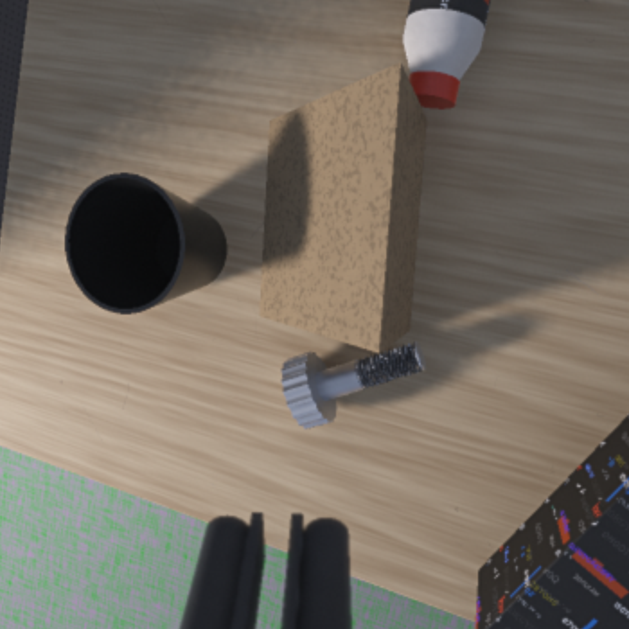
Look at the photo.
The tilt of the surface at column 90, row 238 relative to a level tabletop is 81°.
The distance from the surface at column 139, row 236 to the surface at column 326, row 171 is 6 inches.
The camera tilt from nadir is 18°.
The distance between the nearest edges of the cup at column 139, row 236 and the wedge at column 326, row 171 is 1 inch.
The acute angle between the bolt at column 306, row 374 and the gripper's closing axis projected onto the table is 20°.
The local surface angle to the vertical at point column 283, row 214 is 46°.
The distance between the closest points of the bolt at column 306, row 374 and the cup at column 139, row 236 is 3 inches.
